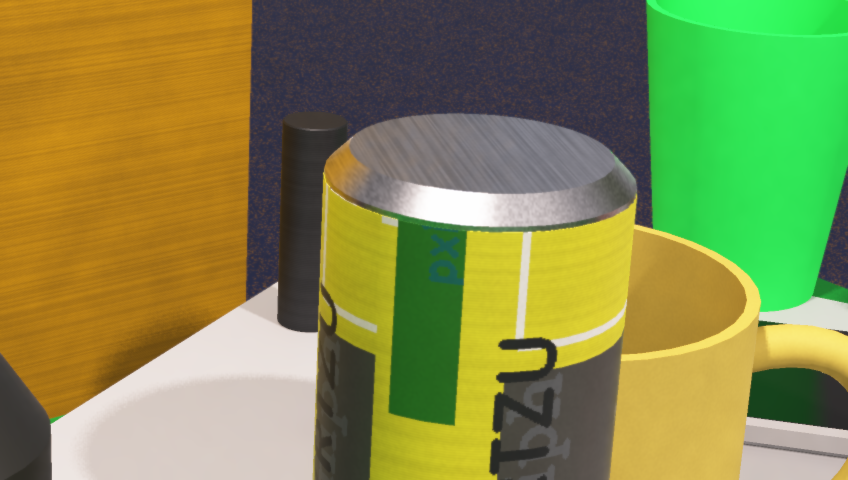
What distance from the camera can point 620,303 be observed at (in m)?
0.314

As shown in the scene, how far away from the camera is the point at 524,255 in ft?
0.967

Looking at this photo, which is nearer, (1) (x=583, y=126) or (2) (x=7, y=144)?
(2) (x=7, y=144)

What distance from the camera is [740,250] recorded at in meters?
0.606

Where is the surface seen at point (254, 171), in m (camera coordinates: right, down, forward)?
(-0.313, -0.127, 3.455)

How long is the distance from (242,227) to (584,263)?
2.151ft

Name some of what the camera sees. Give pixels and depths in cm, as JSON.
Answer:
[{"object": "cylinder", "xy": [303, 213], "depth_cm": 56.7}]

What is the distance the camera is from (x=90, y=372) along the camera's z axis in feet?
2.989

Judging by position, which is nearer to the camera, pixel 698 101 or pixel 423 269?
pixel 423 269

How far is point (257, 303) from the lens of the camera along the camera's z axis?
1.972 ft

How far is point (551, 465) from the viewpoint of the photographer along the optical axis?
31.1cm

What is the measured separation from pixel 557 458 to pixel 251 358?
26.0 cm

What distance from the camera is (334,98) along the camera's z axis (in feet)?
12.946

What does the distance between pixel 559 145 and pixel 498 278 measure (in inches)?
1.42

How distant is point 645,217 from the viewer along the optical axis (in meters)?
3.325

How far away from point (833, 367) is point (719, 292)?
1.26 inches

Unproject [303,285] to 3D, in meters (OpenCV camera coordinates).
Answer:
(-0.037, 0.014, 0.575)

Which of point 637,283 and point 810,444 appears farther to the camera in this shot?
point 810,444
